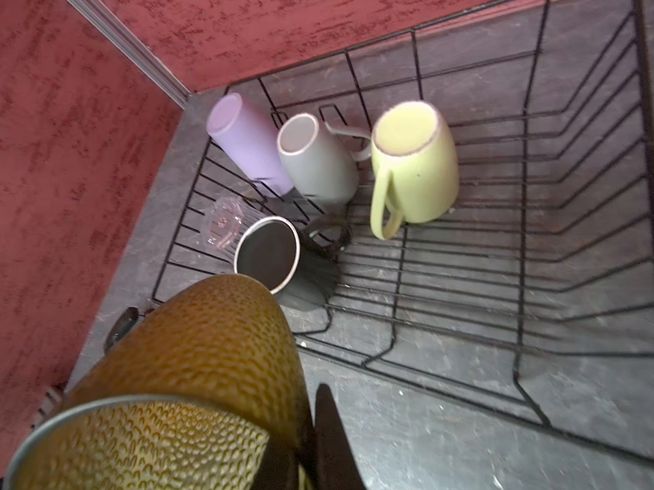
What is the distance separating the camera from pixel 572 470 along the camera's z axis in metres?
0.247

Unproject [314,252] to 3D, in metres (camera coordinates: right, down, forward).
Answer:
(-0.015, 0.007, 0.296)

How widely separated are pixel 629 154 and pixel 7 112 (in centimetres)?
90.3

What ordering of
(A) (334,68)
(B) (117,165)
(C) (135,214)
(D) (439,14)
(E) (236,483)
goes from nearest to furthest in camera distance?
(E) (236,483)
(D) (439,14)
(A) (334,68)
(B) (117,165)
(C) (135,214)

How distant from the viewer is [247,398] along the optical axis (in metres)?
0.067

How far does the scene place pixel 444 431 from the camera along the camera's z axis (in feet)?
0.935

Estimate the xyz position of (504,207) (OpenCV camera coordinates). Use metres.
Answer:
(0.191, -0.038, 0.328)

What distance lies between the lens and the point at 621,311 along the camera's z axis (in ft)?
0.875

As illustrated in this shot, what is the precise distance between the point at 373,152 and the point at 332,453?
0.787ft

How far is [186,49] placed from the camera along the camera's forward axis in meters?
0.619

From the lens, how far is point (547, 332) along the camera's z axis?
28.1cm

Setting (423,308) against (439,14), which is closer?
(423,308)

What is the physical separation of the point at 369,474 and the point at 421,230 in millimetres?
253

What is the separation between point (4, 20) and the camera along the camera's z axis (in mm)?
449

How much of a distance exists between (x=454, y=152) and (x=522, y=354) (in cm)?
18.7

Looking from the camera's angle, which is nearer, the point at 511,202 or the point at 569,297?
the point at 569,297

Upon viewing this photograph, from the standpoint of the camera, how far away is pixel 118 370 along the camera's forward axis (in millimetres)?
61

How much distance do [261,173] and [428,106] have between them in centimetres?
22.2

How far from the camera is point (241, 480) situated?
101 millimetres

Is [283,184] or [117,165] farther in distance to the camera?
[117,165]

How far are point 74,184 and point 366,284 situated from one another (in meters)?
0.651

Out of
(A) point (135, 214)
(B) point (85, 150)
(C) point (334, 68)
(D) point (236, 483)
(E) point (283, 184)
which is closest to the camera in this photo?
(D) point (236, 483)

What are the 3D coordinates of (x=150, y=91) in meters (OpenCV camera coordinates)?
(-0.455, -0.368, 0.687)
